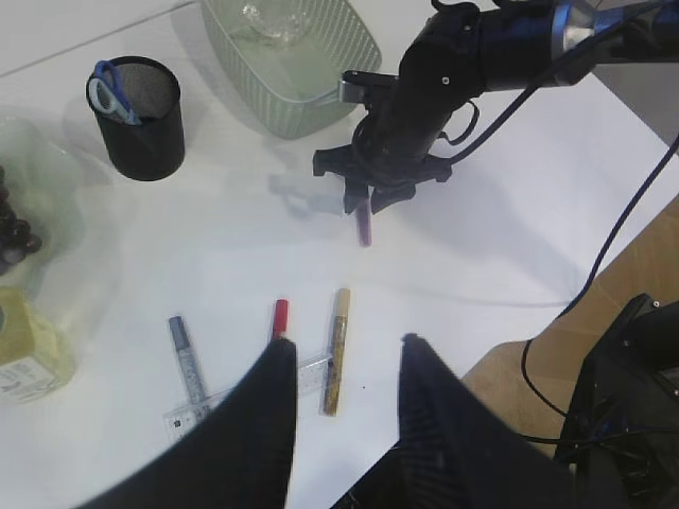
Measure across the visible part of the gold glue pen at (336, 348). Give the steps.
True span: about 13.0 cm
Opposite edges: (329, 415), (344, 288)
Span in pixels = sqrt((344 - 329)^2 + (415 - 288)^2) = 128 px
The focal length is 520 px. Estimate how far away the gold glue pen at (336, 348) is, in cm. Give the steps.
Distance = focal length * true span / span in pixels = 520 * 13.0 / 128 = 52.8 cm
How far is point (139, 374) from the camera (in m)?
0.494
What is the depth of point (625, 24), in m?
0.316
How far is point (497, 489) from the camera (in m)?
0.065
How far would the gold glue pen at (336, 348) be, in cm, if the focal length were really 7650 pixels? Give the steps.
Distance = focal length * true span / span in pixels = 7650 * 13.0 / 128 = 777.0 cm
